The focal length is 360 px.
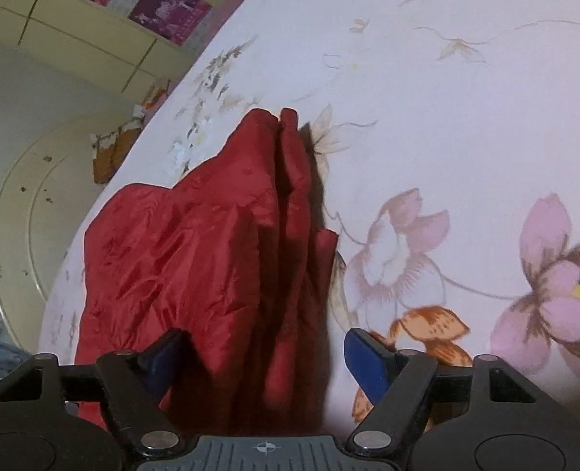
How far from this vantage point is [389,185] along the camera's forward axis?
0.17 metres

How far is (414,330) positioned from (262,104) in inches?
9.58

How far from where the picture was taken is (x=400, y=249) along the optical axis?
0.503ft

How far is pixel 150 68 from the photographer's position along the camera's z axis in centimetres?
240.6

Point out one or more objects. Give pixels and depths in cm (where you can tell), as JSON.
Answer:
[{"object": "jacket", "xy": [218, 243]}, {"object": "bare sheet", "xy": [460, 108], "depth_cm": 15.1}, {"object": "rounded headboard", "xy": [24, 205], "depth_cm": 150.5}]

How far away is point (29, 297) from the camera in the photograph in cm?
132.2

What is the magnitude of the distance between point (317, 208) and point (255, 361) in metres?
0.10

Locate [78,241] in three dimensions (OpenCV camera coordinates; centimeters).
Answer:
(-54.2, 1.1, 81.6)

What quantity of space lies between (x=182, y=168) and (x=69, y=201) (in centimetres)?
171.4

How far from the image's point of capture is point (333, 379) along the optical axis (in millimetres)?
149

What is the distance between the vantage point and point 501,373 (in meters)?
0.08

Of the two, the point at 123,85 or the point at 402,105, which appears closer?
the point at 402,105

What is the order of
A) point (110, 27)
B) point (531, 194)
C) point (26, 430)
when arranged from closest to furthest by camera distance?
1. point (26, 430)
2. point (531, 194)
3. point (110, 27)

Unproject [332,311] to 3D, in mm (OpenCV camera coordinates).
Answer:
(20, 36, 168)

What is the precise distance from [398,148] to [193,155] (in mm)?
282

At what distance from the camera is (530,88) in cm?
12.4

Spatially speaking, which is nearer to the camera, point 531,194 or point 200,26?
point 531,194

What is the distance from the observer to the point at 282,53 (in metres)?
0.32
